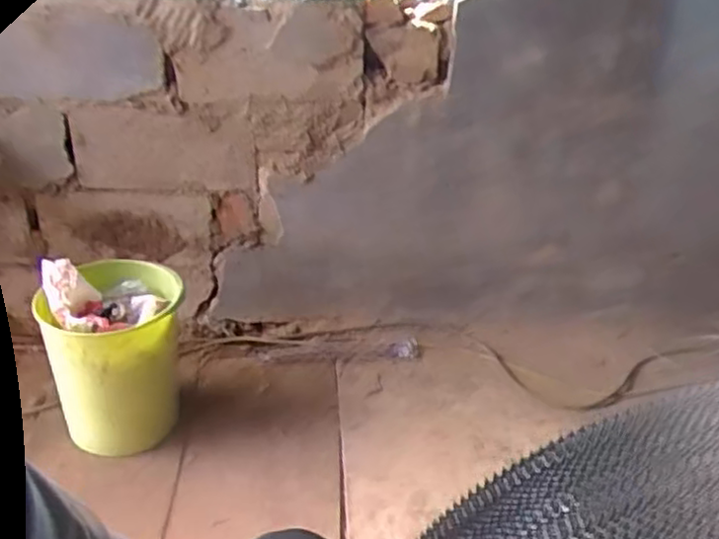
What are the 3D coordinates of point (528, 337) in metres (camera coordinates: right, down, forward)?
(0.391, 0.156, 1.626)

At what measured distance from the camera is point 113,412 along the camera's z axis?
1.127 meters

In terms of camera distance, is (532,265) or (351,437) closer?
(351,437)

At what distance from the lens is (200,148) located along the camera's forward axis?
1.266m

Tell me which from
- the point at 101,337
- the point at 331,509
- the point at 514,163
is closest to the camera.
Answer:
the point at 101,337

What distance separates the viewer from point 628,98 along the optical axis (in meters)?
1.406

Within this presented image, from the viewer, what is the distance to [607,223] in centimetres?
154.5

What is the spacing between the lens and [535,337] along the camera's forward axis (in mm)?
1623

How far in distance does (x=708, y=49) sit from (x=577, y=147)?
0.313 metres

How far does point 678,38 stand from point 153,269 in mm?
1081

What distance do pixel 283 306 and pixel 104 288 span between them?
0.421 m

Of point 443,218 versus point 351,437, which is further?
point 443,218

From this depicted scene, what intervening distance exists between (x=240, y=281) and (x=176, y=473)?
1.378 ft

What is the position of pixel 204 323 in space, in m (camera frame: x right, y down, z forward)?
(-0.321, 0.112, 1.462)

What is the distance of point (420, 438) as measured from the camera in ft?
4.295

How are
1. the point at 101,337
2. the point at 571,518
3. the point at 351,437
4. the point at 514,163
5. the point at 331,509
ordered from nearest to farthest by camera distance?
the point at 571,518
the point at 101,337
the point at 331,509
the point at 351,437
the point at 514,163

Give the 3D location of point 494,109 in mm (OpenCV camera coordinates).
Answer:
(257, -306, 1343)

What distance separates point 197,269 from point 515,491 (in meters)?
1.035

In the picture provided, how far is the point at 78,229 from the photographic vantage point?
1.327m

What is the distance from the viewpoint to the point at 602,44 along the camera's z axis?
1331 mm

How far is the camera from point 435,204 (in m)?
1.506

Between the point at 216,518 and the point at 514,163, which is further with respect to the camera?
the point at 514,163

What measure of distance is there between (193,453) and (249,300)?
374 millimetres
